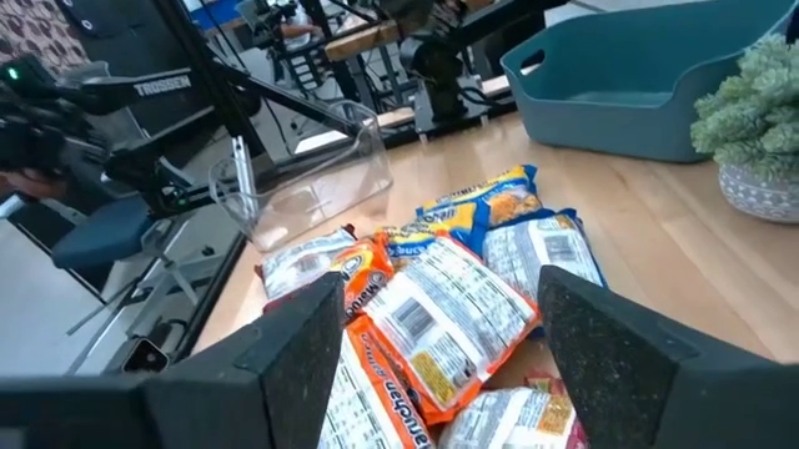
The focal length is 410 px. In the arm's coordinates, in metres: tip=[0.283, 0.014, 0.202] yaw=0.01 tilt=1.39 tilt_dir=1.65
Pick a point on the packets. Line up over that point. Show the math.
Packets: pixel (437, 298)
Going straight down, the gripper lands: below the image
Gap right in the image ≈ -0.025 m
Gap up in the image ≈ 0.157 m
Image right, in the arm's axes = (cos(yaw), sin(yaw)) = (cos(0.01), sin(0.01)) = (1.000, 0.010)
Image up, in the arm's axes = (-sin(yaw), cos(yaw)) = (-0.010, 1.000)
Move = gap right × image right + gap up × image up = -0.025 × (1.000, 0.010) + 0.157 × (-0.010, 1.000) = (-0.027, 0.157) m
Target = tip + move = (0.283, 0.014) + (-0.027, 0.157) = (0.256, 0.171) m
Length of the move = √((-0.027)² + 0.157²) = 0.159 m
Already lined up (within 0.02 m)? 0.159 ≥ 0.02, so no
